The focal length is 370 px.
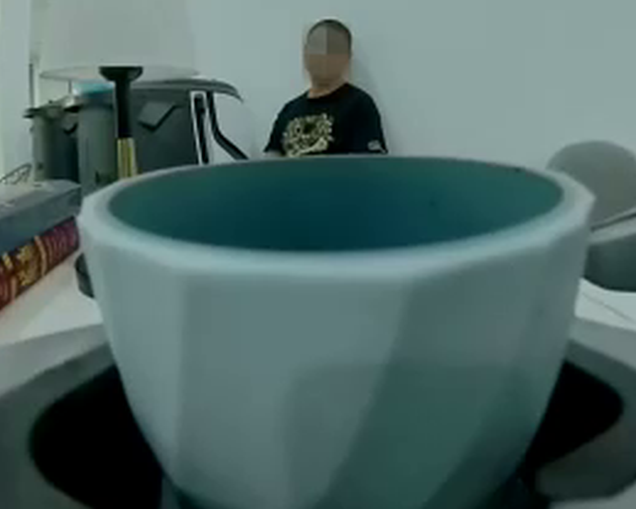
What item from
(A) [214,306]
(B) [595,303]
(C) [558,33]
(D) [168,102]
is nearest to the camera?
(A) [214,306]

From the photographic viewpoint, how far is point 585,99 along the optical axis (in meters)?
0.941

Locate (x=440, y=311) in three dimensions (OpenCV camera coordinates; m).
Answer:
(0.028, 0.014, 0.086)

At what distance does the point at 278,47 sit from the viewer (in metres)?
1.462

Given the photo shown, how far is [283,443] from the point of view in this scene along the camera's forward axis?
3.93 inches

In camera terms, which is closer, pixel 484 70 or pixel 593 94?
pixel 593 94

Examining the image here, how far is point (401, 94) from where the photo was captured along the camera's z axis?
4.135ft

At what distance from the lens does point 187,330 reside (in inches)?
3.53

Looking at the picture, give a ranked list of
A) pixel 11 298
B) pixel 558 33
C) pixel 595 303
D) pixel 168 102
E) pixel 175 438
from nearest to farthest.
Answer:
1. pixel 175 438
2. pixel 595 303
3. pixel 11 298
4. pixel 558 33
5. pixel 168 102

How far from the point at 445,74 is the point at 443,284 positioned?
1.299m

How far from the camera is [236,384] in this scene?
9.4cm

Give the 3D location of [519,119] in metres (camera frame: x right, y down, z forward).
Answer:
(0.677, -0.415, 1.079)

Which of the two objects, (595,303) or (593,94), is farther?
(593,94)

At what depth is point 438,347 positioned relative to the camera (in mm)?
89

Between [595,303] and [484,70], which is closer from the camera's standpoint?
[595,303]

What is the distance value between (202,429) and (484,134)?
129.5 centimetres

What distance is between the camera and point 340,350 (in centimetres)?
8.8

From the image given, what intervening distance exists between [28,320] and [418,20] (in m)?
1.353

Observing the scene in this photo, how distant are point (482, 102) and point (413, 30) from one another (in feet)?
1.198

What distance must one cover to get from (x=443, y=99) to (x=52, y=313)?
1.256 metres

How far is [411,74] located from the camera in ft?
3.966

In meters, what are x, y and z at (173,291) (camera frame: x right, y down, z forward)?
(-0.033, 0.010, 0.086)
